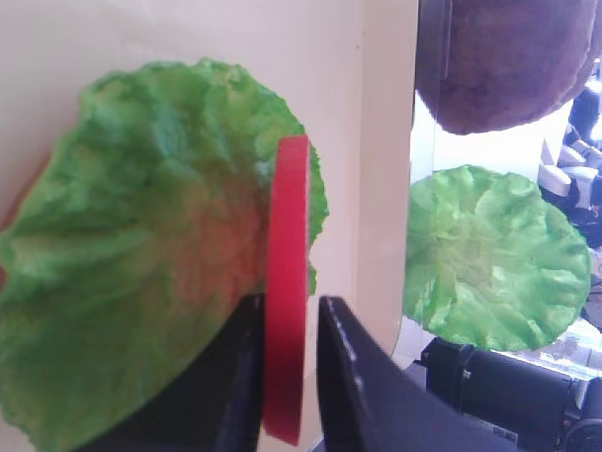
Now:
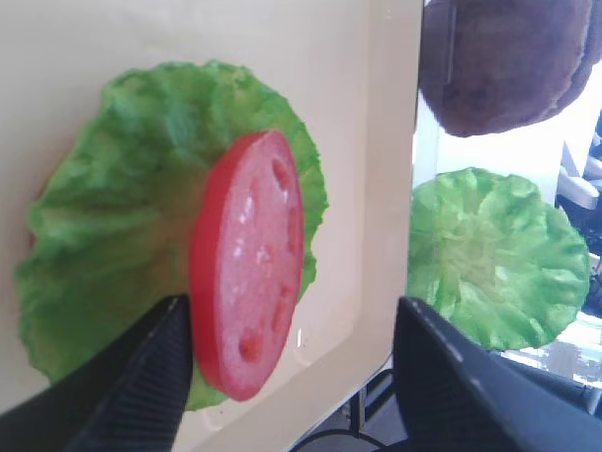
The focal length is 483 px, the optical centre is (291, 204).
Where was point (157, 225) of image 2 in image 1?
[147, 247]
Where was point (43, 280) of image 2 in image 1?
[17, 322]
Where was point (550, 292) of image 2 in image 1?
[549, 293]
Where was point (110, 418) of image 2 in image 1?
on the gripper
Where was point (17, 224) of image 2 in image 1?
out of view
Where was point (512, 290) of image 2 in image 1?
[510, 290]
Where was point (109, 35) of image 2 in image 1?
[85, 30]
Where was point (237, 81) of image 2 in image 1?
[231, 81]
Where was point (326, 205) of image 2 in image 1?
[327, 213]
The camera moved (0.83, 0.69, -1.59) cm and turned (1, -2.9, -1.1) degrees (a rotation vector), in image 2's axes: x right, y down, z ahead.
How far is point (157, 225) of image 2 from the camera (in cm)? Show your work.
Same point in image 1: (147, 247)
Lens distortion: small
Without the rotation = (147, 247) rotated by (-1, 2.9, 1.1) degrees = (172, 252)
Disparity in y = 252 - 225 = 27 px
Pixels from centre = 252 - 204 = 48 px
Depth = (focal length * move down - pixels from centre * move ahead) / disparity = (483 * 0.69 - 48 * (-1.59)) / 27 = (333.27 - (-76.32)) / 27 = 409.59 / 27 = 15.2 cm
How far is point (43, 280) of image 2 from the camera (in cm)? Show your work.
Same point in image 1: (17, 322)
Lens distortion: small
Without the rotation = (17, 322) rotated by (-1, 2.9, 1.1) degrees = (45, 323)
Disparity in y = 323 - 280 = 43 px
Pixels from centre = 323 - 204 = 119 px
Depth = (focal length * move down - pixels from centre * move ahead) / disparity = (483 * 0.69 - 119 * (-1.59)) / 43 = (333.27 - (-189.21)) / 43 = 522.48 / 43 = 12.2 cm
